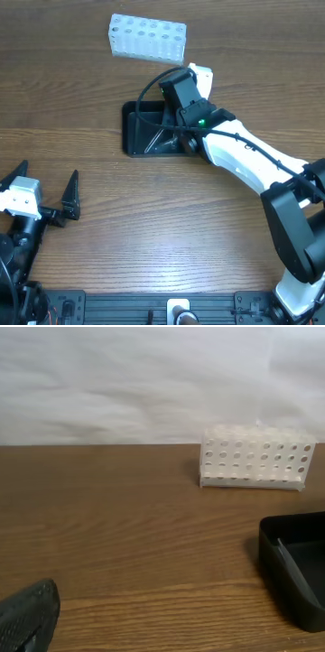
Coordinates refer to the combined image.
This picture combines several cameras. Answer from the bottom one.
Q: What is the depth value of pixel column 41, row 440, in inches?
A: Close to 24.2 in.
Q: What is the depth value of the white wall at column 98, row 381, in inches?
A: Close to 22.2 in.
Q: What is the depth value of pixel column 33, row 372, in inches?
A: Close to 21.5 in.
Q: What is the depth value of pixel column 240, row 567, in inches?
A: Close to 13.2 in.
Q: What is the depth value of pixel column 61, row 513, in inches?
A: Close to 16.8 in.
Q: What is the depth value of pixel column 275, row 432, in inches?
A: Close to 18.3 in.
